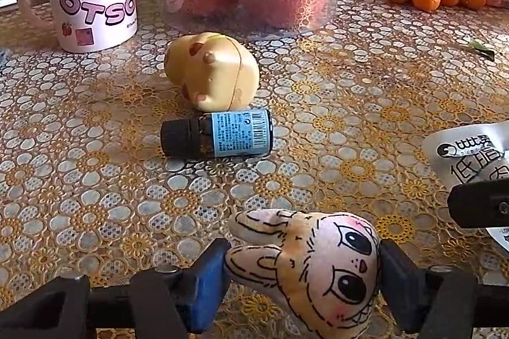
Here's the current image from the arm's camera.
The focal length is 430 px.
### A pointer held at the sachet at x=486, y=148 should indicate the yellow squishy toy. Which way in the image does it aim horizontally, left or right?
Left

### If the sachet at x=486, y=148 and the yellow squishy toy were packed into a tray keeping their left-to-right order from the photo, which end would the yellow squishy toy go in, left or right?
Left

